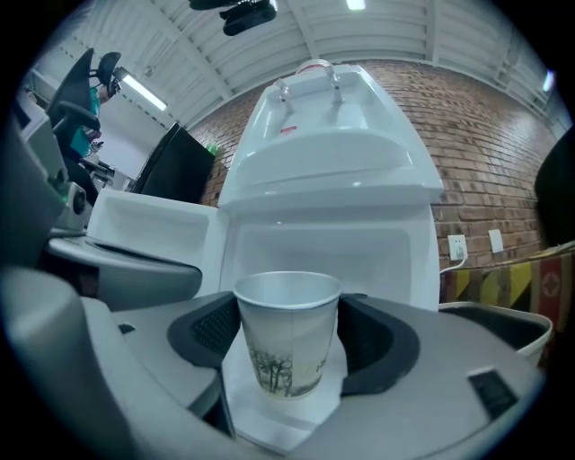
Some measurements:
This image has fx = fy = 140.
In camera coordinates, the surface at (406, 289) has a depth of 4.5 in.
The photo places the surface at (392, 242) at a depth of 5.4 in.
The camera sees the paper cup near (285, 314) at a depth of 2.3 in.
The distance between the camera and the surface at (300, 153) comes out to 5.1 in.
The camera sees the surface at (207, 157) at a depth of 32.6 in.
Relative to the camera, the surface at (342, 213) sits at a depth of 6.2 in.
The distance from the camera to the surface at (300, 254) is 12.5 in.
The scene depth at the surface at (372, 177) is 4.5 in.
